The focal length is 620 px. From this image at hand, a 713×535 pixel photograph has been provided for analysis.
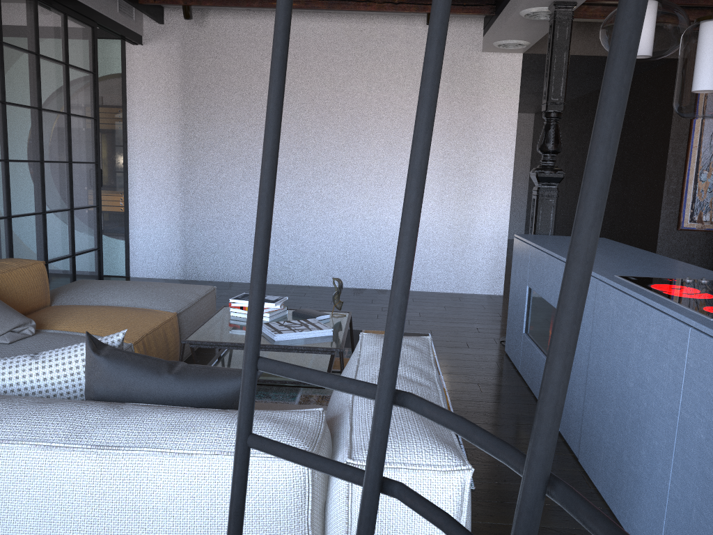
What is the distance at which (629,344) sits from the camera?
2209 mm

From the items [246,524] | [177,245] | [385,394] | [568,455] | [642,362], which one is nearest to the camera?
[385,394]

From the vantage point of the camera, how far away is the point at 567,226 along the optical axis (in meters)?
9.36

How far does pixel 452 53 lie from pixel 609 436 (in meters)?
4.63

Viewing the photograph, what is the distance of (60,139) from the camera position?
4759 millimetres

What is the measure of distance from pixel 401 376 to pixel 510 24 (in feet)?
13.2

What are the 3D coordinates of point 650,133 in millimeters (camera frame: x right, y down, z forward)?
(3124, -1466, 6557)

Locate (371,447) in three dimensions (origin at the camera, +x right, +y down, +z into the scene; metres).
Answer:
(0.01, 0.11, 0.39)

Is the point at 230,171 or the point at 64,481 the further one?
the point at 230,171

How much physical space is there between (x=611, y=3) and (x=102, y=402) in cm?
542

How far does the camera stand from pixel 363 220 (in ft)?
20.9

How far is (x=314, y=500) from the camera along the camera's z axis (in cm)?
130

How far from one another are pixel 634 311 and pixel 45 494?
189cm

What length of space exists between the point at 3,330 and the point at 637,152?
6467mm

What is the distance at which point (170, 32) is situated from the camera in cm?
616

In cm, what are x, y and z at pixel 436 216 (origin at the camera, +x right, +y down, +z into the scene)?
(82, -57, 633)

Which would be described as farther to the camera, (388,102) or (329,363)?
(388,102)

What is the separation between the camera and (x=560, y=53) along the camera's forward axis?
4198 millimetres

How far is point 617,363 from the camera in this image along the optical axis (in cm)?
232

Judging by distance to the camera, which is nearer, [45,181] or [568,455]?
[568,455]

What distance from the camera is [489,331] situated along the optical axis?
493 centimetres

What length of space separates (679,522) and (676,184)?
5.18 m

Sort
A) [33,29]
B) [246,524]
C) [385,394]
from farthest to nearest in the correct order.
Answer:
[33,29] → [246,524] → [385,394]
